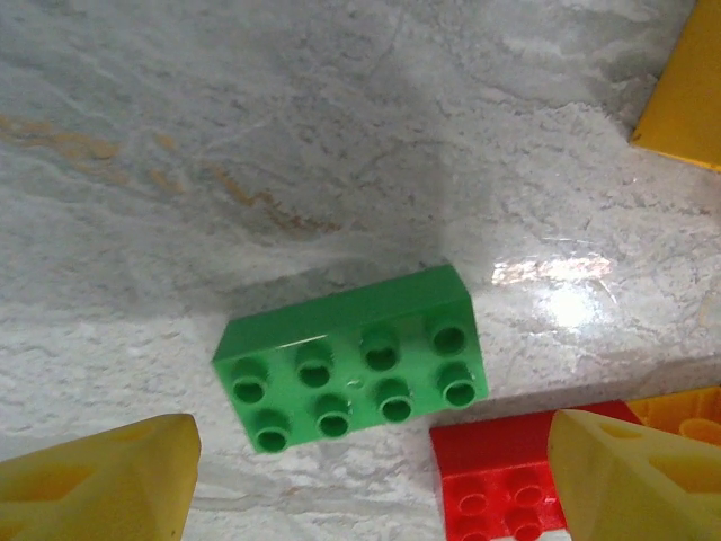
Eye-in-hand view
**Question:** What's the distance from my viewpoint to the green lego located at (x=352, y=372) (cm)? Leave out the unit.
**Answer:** 11.0

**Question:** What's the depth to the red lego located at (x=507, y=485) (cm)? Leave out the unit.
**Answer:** 12.8

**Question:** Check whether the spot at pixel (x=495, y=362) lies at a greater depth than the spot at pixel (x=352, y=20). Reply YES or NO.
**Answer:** YES

